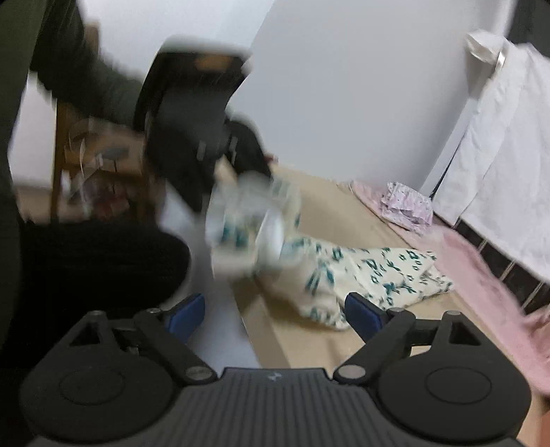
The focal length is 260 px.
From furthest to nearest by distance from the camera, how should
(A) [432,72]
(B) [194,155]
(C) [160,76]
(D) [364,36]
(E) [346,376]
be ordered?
(A) [432,72]
(D) [364,36]
(B) [194,155]
(C) [160,76]
(E) [346,376]

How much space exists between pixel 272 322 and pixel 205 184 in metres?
0.128

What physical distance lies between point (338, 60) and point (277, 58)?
166 mm

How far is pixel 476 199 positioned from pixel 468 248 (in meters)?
0.166

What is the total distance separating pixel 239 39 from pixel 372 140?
499mm

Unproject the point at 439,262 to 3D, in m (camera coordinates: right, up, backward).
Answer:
(0.406, -0.093, -0.553)

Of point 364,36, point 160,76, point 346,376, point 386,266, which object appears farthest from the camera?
point 364,36

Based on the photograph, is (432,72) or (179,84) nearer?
(179,84)

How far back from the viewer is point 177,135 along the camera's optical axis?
0.189m

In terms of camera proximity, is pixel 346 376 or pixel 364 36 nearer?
pixel 346 376

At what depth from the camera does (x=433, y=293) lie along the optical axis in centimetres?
38.2

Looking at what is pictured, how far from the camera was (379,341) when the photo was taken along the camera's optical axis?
6.8 cm

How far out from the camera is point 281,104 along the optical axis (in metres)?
0.598

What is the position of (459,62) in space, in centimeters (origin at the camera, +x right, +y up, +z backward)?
(70.8, 63.6, -68.8)

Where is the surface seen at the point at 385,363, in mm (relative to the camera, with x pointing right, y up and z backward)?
(30, -37, -59)

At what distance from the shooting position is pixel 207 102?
198mm

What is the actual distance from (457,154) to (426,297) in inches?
24.75

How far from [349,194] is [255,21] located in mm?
554

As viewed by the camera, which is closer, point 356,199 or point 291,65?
point 291,65

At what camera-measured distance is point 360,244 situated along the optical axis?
46.5 centimetres

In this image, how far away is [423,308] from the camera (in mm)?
353

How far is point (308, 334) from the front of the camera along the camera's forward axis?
0.221m

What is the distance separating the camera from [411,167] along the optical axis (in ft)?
3.003
